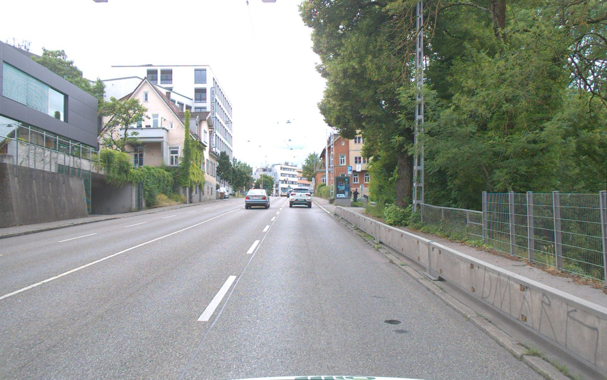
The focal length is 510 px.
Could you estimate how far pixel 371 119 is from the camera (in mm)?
23979

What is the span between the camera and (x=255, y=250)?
491 inches

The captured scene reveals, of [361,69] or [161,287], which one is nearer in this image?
[161,287]

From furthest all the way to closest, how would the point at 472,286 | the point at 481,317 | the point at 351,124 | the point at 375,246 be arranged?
the point at 351,124
the point at 375,246
the point at 472,286
the point at 481,317

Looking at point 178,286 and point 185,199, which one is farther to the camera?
point 185,199

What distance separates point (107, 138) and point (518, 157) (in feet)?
170

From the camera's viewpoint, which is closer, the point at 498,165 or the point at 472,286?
the point at 472,286

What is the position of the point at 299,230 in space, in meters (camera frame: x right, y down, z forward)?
(-0.33, 1.52, 18.84)

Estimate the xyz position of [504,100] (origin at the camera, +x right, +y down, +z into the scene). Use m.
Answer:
(5.63, -2.35, 14.66)

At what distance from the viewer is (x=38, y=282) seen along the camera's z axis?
8.35 meters

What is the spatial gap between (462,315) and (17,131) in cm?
2368

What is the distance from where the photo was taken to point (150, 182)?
4442 cm

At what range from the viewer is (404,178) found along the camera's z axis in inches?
827

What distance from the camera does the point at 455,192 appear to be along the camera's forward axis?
19.2 metres

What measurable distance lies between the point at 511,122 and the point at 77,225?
62.0ft

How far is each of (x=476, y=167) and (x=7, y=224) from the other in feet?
59.2

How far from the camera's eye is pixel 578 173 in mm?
23569

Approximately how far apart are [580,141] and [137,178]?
32.6m

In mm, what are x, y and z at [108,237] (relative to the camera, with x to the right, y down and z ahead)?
(-6438, 1546, 16439)

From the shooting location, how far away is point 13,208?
832 inches

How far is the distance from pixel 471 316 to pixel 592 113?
16.4 m

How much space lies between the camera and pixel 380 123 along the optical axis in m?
25.1

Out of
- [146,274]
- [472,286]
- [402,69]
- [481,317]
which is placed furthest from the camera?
[402,69]
